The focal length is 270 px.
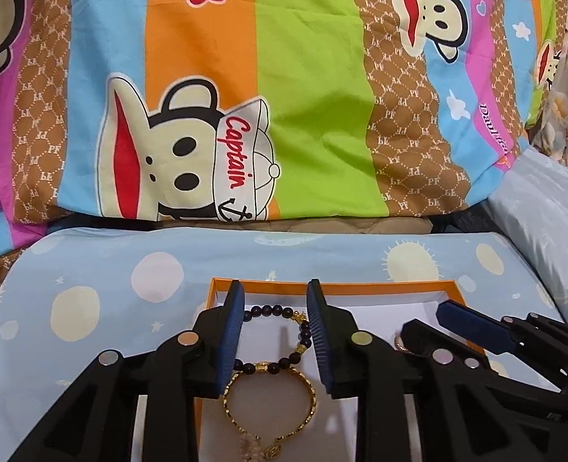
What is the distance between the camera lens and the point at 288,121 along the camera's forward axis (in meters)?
0.297

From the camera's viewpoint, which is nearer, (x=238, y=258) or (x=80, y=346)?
(x=80, y=346)

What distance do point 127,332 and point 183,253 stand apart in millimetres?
87

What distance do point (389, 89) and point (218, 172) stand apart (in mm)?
250

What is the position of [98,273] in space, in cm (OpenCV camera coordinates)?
(-16.2, 4.0, 19.5)

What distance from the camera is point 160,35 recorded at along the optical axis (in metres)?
0.211

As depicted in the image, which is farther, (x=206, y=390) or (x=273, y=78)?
(x=273, y=78)

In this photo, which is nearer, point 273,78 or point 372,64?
point 273,78

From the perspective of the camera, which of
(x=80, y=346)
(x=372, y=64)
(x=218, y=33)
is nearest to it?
(x=80, y=346)

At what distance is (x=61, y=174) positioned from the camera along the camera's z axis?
233mm

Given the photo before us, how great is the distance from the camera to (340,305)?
0.207 meters

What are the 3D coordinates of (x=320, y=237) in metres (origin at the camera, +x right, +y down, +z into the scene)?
(0.036, 0.006, 0.261)

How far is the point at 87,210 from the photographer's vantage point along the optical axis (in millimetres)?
248

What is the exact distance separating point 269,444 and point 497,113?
67.5 cm

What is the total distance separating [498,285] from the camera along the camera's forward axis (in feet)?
0.802

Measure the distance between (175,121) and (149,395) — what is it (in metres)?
0.258

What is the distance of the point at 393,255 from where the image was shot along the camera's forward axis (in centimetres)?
25.9

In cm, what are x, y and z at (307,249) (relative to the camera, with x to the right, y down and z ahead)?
(2.1, 1.7, 24.9)

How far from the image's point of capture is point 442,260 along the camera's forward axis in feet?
0.863

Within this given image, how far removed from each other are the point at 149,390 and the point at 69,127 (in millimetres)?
324

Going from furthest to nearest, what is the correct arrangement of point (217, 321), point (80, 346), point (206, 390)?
point (80, 346) → point (217, 321) → point (206, 390)

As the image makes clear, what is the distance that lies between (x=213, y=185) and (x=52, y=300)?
0.660ft

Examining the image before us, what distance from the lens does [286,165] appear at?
32.1 cm
